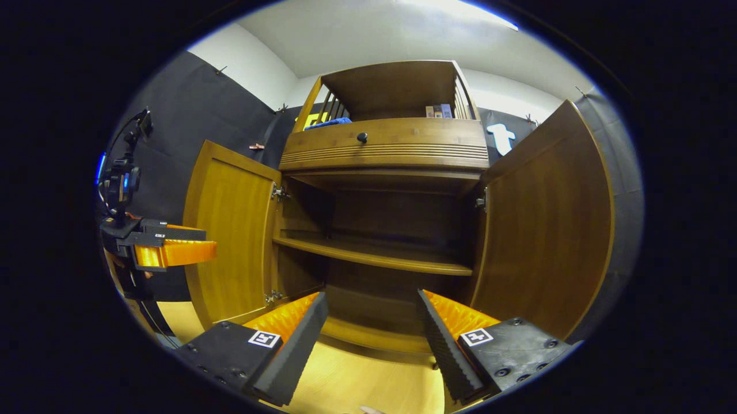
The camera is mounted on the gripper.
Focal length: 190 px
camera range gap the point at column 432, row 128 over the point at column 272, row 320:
29 centimeters.
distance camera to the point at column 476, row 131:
33 centimeters.
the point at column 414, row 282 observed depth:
66 centimeters.
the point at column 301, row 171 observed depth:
49 centimeters.
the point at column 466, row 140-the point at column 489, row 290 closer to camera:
The point at column 489, row 290.
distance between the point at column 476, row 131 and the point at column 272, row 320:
49 centimeters.
